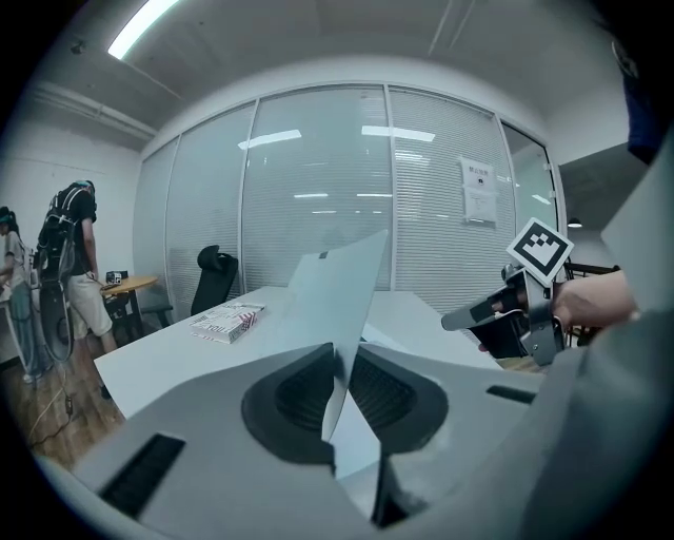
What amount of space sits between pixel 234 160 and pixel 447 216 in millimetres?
1648

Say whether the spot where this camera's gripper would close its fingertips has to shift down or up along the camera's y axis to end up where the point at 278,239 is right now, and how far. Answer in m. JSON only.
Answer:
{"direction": "up", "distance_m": 0.237}

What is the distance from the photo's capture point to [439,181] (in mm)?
909

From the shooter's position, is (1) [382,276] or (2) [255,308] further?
(1) [382,276]

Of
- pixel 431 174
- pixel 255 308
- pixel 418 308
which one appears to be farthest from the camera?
pixel 431 174

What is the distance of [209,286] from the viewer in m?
0.908

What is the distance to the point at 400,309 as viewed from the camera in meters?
0.672

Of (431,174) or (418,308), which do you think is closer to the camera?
(418,308)

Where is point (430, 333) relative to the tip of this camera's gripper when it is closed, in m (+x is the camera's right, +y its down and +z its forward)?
(0.283, 0.162, 0.341)

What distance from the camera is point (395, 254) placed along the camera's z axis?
0.975 metres

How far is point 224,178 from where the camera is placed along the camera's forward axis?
1.016 meters

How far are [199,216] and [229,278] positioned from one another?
750 mm

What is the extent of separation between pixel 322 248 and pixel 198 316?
75.8 centimetres

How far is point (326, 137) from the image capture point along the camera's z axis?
934mm

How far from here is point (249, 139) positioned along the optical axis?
970 mm

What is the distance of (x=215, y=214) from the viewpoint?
1051 millimetres

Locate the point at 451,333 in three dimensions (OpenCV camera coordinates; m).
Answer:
(0.365, 0.220, 0.437)

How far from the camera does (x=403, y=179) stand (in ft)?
3.049

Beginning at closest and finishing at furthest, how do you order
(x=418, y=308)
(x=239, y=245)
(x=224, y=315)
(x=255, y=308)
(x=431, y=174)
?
1. (x=224, y=315)
2. (x=255, y=308)
3. (x=418, y=308)
4. (x=431, y=174)
5. (x=239, y=245)

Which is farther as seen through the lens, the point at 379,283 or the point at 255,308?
the point at 379,283

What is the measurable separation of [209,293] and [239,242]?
16.64 inches

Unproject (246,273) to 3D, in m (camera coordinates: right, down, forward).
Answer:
(-0.686, 0.050, 1.079)

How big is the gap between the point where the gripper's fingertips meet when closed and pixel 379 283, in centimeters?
92.5

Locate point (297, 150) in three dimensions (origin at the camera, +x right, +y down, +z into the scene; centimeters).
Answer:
(-29.9, -82.4, 95.8)

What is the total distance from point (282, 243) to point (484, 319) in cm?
107.1

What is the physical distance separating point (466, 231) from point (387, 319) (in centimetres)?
89.7

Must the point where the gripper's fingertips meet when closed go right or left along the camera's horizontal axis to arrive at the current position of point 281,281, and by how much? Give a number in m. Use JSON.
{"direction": "left", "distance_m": 0.409}
